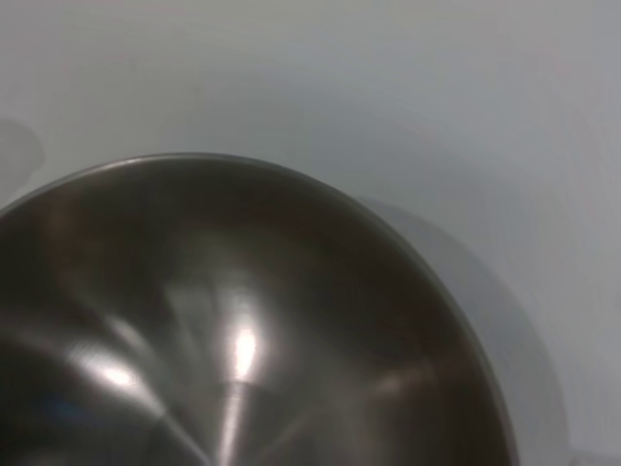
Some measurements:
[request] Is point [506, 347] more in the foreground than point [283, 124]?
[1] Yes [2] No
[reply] [1] Yes
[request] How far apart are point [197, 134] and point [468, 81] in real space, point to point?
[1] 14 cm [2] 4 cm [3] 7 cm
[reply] [1] 14 cm
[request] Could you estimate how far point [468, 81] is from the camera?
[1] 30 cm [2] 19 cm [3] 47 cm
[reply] [1] 30 cm
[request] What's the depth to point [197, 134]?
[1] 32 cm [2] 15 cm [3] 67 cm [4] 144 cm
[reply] [1] 32 cm
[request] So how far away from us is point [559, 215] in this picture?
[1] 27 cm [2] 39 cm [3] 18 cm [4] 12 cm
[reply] [1] 27 cm
